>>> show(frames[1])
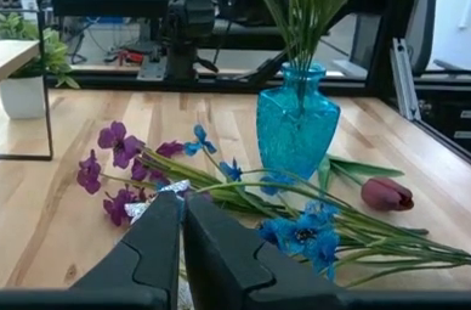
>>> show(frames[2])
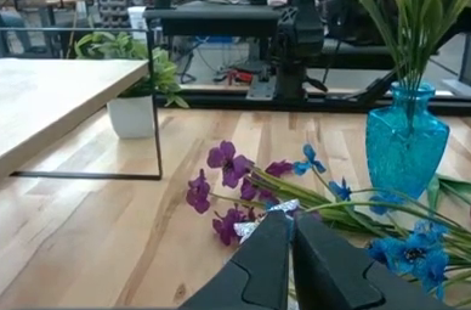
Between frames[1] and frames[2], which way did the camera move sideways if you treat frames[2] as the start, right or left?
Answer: right
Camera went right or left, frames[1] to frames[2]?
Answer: left
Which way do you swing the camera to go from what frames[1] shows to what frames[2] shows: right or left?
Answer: left
